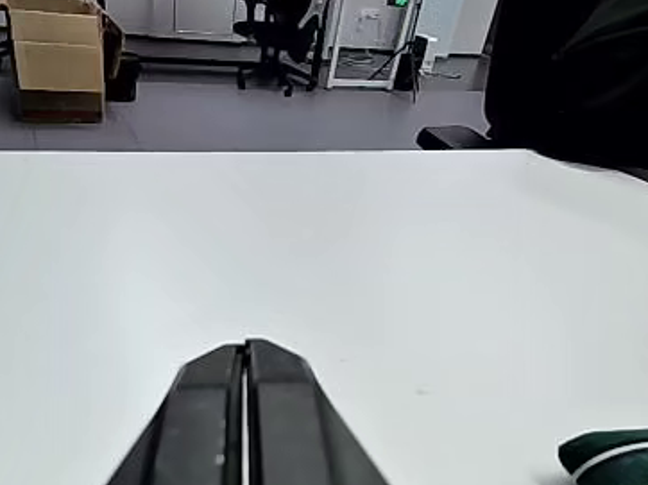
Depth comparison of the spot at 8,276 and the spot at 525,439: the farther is the spot at 8,276.
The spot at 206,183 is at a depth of thirty-nine centimetres.
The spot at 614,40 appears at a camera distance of fifty-six centimetres.
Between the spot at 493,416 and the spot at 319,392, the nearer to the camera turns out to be the spot at 319,392.
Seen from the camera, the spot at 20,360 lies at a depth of twenty centimetres.
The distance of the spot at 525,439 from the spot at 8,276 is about twenty-four centimetres.
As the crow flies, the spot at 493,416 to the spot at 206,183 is twenty-five centimetres.
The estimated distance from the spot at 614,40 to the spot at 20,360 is fifty-eight centimetres.
